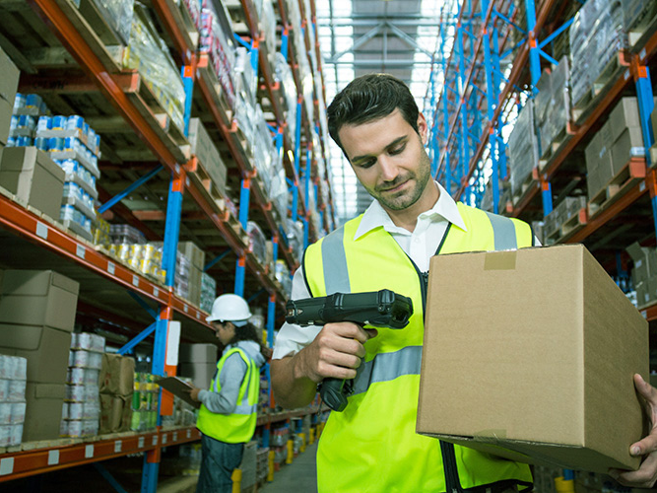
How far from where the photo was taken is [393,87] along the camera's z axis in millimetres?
1641

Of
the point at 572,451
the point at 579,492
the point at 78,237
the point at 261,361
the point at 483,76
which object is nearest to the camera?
the point at 572,451

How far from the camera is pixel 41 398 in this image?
2743 millimetres

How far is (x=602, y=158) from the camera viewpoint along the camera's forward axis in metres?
5.17

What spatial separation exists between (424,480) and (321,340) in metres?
0.37

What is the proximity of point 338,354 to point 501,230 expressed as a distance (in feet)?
1.81

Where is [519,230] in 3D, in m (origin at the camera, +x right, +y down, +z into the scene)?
(0.49, -0.04, 1.47)

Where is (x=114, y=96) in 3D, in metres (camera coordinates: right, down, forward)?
(-1.29, -0.90, 3.42)

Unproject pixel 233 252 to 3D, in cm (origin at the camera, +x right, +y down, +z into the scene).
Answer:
(-128, 9, 770)

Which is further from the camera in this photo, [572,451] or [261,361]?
[261,361]

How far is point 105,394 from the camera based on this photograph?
3.55 m

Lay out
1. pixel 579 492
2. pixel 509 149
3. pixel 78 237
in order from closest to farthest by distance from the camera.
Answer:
pixel 78 237 → pixel 579 492 → pixel 509 149

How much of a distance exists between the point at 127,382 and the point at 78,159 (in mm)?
1482

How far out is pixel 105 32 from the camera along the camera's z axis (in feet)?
10.6

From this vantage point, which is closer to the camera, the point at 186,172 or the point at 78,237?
the point at 78,237

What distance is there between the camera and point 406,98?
165 cm

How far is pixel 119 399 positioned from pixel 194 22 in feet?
9.79

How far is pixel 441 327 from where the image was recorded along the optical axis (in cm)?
108

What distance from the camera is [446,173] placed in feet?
50.2

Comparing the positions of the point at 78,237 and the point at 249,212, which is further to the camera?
the point at 249,212

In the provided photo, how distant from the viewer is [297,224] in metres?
11.0

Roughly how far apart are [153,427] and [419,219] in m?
3.41

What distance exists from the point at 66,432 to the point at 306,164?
9.79 m
